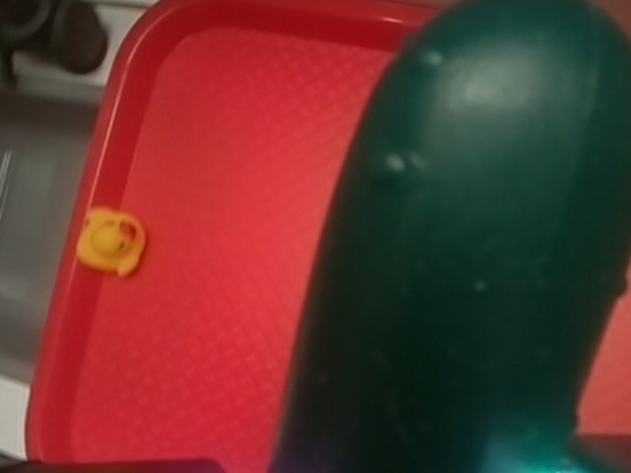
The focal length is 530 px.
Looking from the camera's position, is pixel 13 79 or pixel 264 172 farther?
pixel 13 79

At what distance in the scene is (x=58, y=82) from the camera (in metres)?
0.336

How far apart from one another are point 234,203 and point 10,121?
175 millimetres

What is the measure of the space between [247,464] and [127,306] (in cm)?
10.7

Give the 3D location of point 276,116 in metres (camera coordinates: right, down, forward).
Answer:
(-0.021, -0.063, 0.287)

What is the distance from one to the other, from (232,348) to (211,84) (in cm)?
14.2

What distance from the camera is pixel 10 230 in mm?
346

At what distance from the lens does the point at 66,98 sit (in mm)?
334

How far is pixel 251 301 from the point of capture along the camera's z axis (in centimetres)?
27.7

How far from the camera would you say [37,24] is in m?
0.300

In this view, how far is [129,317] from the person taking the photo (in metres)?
0.294

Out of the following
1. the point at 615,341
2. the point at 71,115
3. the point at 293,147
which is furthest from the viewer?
the point at 71,115

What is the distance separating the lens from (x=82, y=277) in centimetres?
29.4

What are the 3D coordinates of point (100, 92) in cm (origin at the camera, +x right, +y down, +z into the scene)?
(-12.6, -8.5, 32.7)

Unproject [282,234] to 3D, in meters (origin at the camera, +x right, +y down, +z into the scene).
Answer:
(-0.017, -0.001, 0.278)

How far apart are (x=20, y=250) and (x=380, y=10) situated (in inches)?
10.17

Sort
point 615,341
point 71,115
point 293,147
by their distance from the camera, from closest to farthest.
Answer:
point 615,341 < point 293,147 < point 71,115

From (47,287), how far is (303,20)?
0.714 ft

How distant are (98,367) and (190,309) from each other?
0.064 meters

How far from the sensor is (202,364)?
27.9cm

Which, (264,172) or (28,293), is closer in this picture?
(264,172)

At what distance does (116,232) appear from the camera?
0.917ft

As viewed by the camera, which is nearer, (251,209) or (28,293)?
(251,209)
